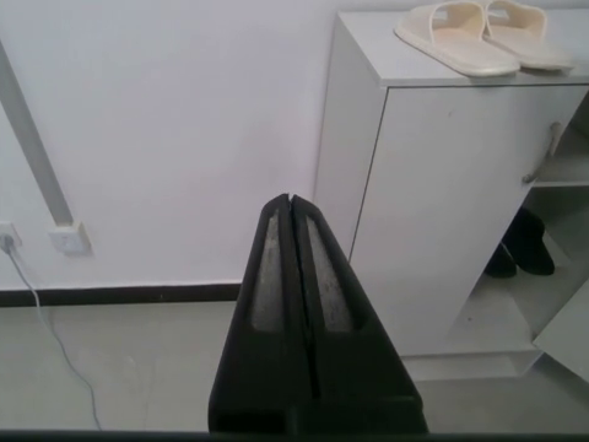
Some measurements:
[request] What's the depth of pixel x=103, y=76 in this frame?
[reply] 72.0 cm
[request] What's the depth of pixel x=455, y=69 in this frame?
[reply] 51.6 cm
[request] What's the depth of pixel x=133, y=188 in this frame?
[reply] 88.8 cm
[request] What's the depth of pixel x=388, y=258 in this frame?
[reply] 72.1 cm
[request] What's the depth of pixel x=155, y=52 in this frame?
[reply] 70.9 cm
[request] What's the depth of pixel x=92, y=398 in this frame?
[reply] 94.7 cm
